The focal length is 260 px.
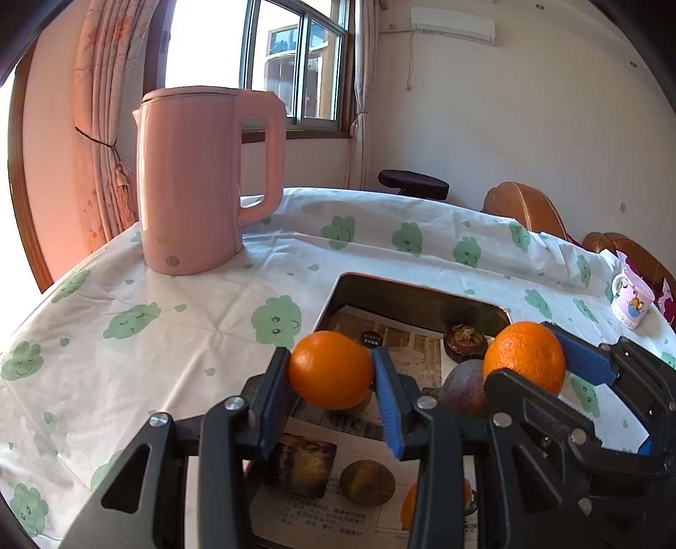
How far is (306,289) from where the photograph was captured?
0.864 feet

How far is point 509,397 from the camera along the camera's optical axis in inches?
3.09

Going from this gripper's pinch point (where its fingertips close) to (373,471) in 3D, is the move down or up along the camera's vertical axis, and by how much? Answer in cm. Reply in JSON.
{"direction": "down", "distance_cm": 5.5}

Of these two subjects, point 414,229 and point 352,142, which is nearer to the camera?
point 414,229

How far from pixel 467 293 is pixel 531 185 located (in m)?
2.464

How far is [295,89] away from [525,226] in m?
1.645

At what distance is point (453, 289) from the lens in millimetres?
283

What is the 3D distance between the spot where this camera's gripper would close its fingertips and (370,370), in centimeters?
2.9

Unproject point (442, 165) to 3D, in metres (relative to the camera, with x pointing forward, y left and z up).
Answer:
(2.074, -1.049, 1.162)

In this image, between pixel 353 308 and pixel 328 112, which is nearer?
pixel 353 308

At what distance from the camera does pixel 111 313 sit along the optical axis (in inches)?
7.80

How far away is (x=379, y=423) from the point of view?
14.9 cm

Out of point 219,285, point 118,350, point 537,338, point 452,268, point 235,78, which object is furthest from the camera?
point 235,78

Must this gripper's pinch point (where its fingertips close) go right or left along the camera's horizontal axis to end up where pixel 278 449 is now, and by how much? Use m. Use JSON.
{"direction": "left", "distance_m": 0.024}

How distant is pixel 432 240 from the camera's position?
340mm

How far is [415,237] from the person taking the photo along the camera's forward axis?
0.343 meters

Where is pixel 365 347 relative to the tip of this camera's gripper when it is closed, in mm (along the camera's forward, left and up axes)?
(73, -28, -12)

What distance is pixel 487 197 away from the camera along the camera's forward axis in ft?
5.804

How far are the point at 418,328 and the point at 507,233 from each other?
27.3cm

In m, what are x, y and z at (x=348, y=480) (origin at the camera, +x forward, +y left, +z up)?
(0.101, -0.009, -0.093)

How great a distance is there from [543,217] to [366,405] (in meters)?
1.436

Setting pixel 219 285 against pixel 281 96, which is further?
pixel 281 96

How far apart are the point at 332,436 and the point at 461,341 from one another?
0.401 ft

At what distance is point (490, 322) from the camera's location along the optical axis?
193 mm

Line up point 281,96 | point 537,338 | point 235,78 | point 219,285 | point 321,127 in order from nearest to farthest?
point 537,338, point 219,285, point 235,78, point 281,96, point 321,127

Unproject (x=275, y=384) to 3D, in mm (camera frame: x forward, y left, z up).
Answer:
(90, 21, -36)

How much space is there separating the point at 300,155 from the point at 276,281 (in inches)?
61.57
